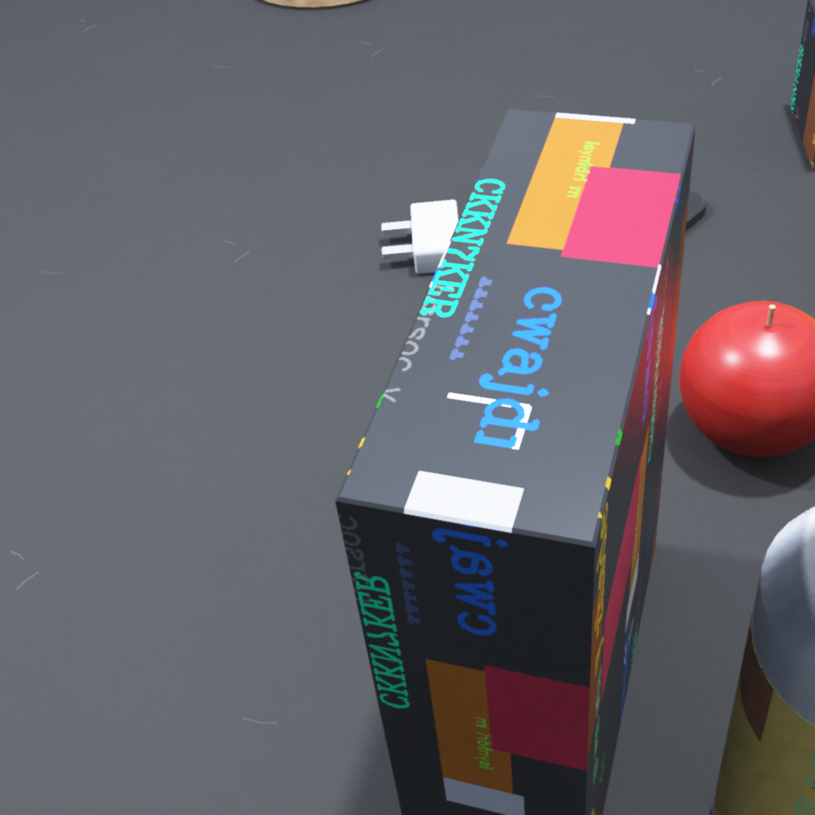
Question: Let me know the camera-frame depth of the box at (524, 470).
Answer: about 26.3 centimetres

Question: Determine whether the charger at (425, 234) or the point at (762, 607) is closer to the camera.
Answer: the point at (762, 607)

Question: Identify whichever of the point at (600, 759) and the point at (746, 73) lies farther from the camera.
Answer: the point at (746, 73)

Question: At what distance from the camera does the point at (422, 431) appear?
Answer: about 27.4 centimetres

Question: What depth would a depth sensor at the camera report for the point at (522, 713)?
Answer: about 30.6 centimetres

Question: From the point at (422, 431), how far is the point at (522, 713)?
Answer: about 8.5 centimetres

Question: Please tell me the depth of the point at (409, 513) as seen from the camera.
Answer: about 25.8 centimetres

